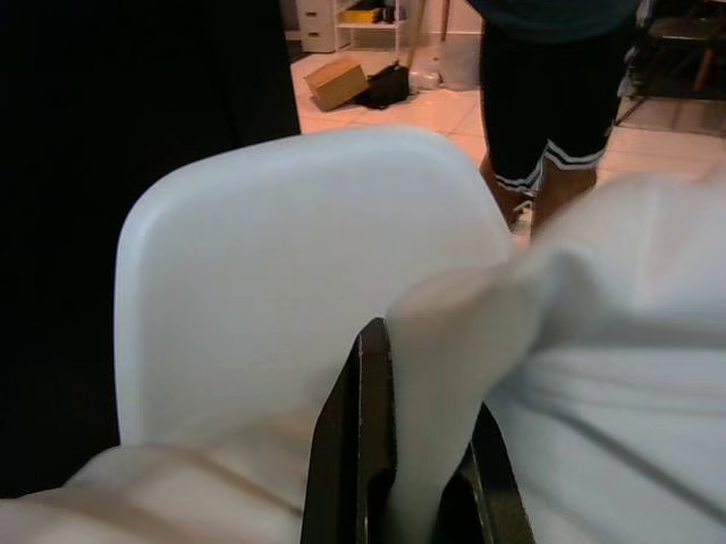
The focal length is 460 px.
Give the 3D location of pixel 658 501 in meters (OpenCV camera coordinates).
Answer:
(0.054, 0.043, 0.087)

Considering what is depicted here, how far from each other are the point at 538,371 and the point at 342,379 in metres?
0.038

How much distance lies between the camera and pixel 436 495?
6.6 centimetres

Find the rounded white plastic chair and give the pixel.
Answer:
(285, 273)

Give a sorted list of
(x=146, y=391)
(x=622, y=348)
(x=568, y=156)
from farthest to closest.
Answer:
(x=568, y=156) → (x=146, y=391) → (x=622, y=348)

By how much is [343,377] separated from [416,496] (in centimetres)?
2.2

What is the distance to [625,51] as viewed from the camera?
0.746 metres

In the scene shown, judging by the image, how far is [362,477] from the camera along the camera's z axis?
0.064 m

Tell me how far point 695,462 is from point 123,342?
33.4 cm

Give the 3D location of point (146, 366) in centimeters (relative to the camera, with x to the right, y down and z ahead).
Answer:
(-14.3, 6.1, 29.9)

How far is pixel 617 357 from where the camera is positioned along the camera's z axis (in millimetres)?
86

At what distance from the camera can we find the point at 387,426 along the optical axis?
69 millimetres

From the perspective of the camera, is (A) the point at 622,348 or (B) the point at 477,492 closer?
(B) the point at 477,492

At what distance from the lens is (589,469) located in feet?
0.292

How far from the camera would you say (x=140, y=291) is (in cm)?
34.8

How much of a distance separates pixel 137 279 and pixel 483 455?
344 mm

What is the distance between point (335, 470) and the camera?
0.065 m

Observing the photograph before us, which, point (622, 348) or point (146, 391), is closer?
point (622, 348)
